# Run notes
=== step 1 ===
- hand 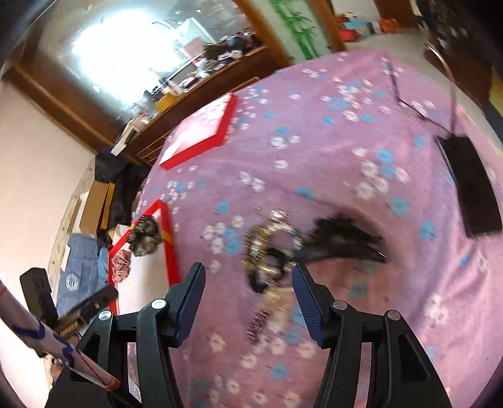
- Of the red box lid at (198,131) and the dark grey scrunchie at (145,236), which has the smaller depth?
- the dark grey scrunchie
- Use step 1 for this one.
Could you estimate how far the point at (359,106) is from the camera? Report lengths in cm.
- 27.4 cm
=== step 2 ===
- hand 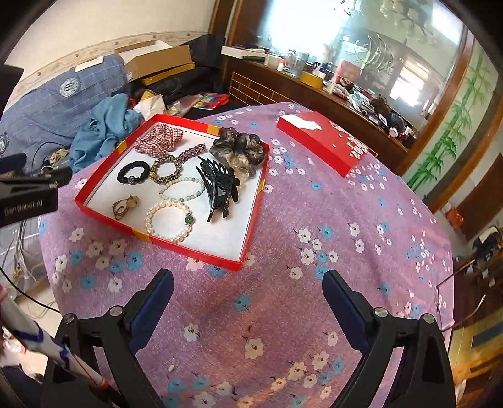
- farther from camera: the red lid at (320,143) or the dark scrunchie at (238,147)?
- the red lid
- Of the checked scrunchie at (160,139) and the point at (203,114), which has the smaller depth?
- the checked scrunchie at (160,139)
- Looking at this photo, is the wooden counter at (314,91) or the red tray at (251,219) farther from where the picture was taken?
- the wooden counter
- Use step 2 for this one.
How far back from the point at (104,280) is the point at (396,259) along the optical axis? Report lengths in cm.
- 13.5 cm
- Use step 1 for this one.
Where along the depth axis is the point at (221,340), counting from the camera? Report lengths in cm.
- 22.2 cm
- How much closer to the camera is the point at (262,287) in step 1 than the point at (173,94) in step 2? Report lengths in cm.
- 59.8 cm
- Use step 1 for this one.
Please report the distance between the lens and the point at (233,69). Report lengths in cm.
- 61.1 cm
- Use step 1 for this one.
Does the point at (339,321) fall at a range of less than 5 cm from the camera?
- no
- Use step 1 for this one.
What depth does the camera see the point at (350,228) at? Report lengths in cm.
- 17.2 cm
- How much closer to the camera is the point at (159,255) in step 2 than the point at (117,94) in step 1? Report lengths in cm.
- 66.9 cm
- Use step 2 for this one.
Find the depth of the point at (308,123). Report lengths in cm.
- 49.3 cm
